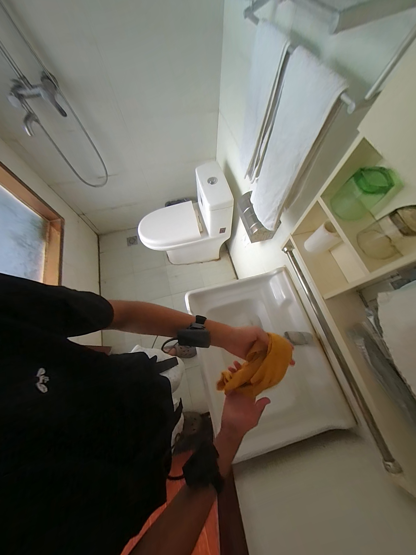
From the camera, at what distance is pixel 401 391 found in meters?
0.38

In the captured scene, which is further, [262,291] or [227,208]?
[227,208]

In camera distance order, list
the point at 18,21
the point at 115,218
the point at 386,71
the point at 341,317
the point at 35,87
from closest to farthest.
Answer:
the point at 386,71, the point at 341,317, the point at 18,21, the point at 35,87, the point at 115,218

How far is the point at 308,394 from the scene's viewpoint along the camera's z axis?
2.129ft

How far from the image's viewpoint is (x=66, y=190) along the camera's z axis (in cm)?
135.8

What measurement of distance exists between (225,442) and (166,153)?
61.99 inches

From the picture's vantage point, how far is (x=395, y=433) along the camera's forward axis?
1.427ft

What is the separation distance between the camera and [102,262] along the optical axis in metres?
1.70

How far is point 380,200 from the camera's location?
0.35 m

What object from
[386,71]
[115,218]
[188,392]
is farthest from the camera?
[115,218]

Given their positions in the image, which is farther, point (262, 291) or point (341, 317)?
point (262, 291)

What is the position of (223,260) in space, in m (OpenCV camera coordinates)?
(0.148, -0.164, 1.697)

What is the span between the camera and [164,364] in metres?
0.56

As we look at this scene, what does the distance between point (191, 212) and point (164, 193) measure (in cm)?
49.7

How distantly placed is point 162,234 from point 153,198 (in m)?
0.54

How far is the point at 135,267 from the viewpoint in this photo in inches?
65.72

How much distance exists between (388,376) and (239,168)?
1.50m

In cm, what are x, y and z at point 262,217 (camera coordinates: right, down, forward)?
(19.8, -21.5, 65.3)

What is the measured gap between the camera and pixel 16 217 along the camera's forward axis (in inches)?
41.02

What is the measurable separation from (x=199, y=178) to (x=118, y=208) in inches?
36.01

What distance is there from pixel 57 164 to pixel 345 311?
5.590ft

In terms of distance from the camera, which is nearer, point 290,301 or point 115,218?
point 290,301

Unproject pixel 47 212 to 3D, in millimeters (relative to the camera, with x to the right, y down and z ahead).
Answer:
(-1117, -449, 1258)
